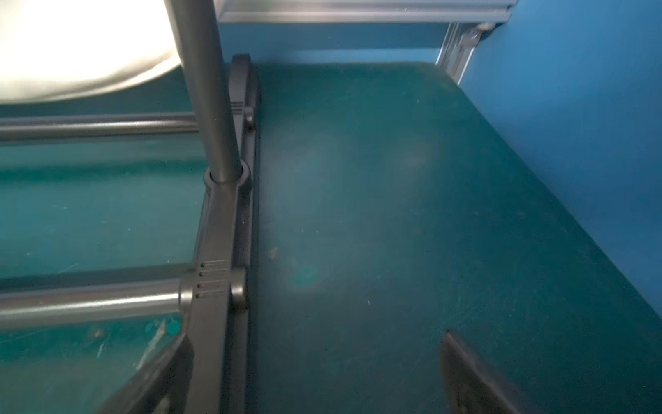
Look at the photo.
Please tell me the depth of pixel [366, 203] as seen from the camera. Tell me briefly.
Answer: Around 24.9 centimeters.
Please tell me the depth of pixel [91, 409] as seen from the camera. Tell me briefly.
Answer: Around 13.7 centimeters.
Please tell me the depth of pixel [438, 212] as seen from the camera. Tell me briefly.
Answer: Around 25.4 centimeters.
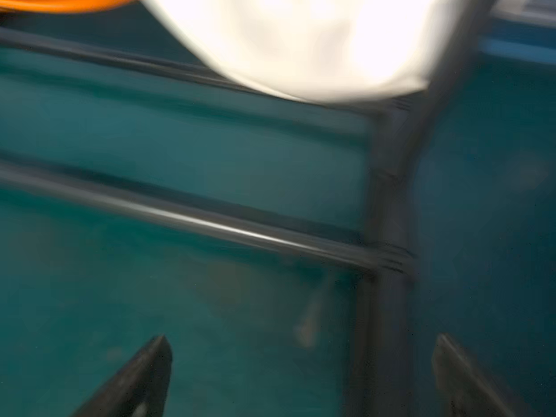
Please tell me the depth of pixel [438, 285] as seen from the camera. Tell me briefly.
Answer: Around 24.2 centimeters.
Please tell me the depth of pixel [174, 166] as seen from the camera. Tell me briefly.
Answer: Around 30.0 centimeters.
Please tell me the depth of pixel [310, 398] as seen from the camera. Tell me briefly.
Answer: Around 20.7 centimeters.
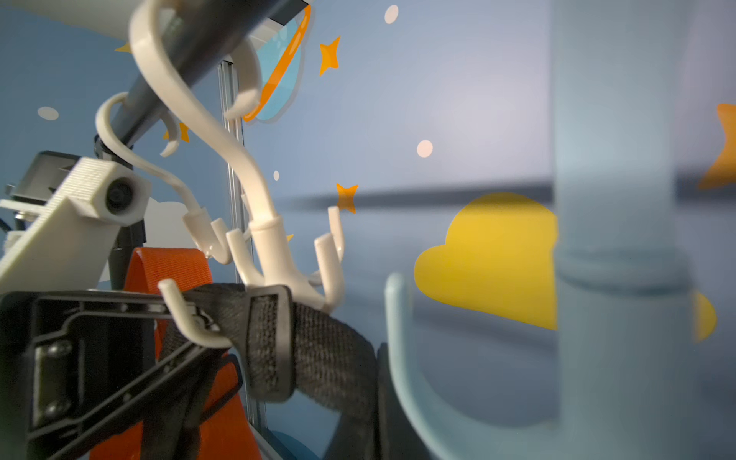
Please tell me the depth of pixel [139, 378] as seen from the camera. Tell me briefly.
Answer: Around 12.0 centimeters.
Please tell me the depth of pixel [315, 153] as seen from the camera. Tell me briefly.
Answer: Around 47.8 centimeters.
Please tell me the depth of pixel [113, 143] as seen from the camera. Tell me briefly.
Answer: Around 16.4 centimeters.
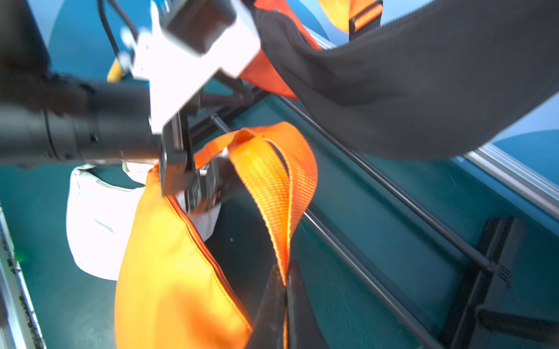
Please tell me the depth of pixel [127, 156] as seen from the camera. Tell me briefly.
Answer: Around 15.8 centimeters.
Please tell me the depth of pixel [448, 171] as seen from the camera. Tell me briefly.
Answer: Around 44.1 centimeters.
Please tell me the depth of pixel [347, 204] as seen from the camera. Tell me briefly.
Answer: Around 39.1 centimeters.
